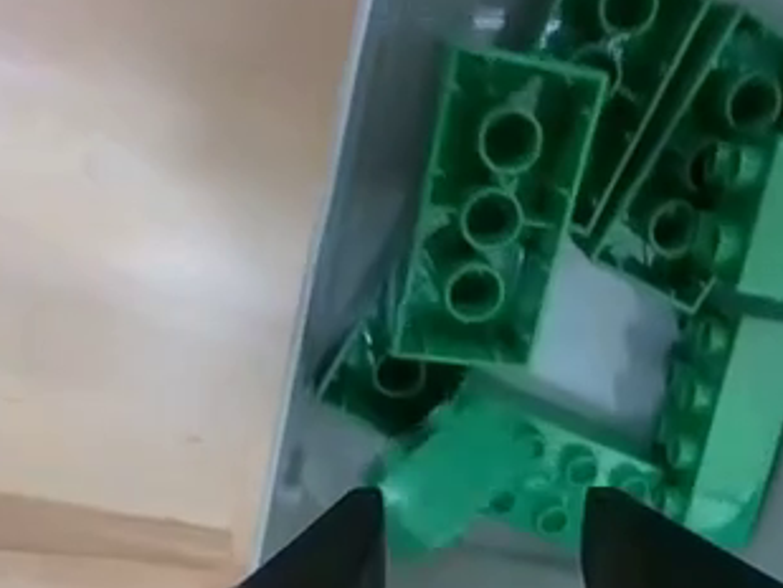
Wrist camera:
(1) I'd like the real length of the green block located at (520, 102), please. In centimetres, please. Leave out the unit.
Solution: 7
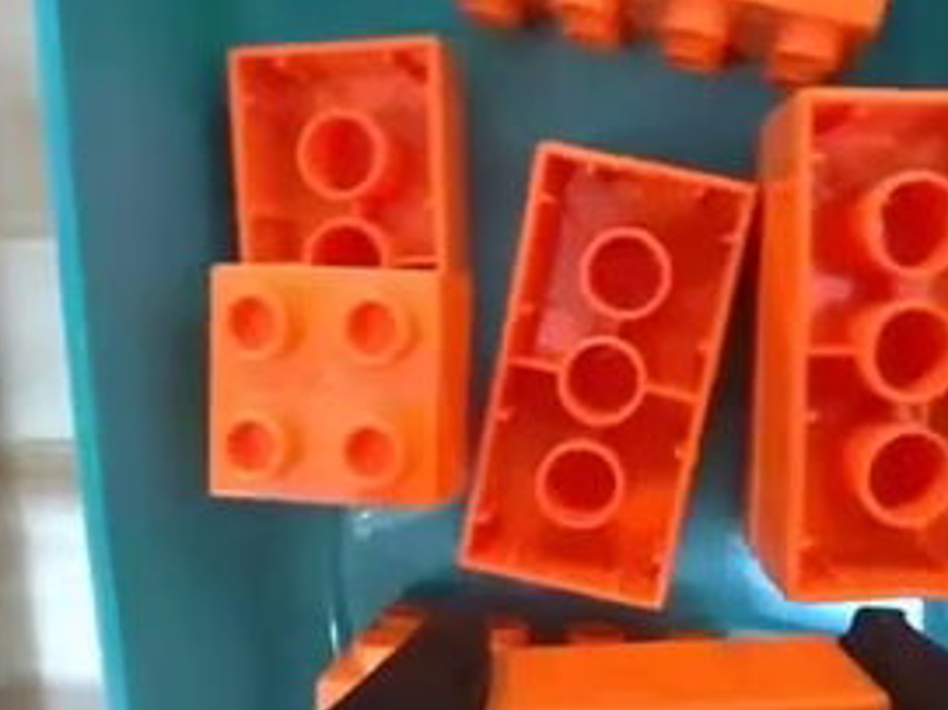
(2) I'd like the real length of the small orange studded plastic brick located at (638, 225), please. In centimetres, please. Leave out the unit.
Solution: 6
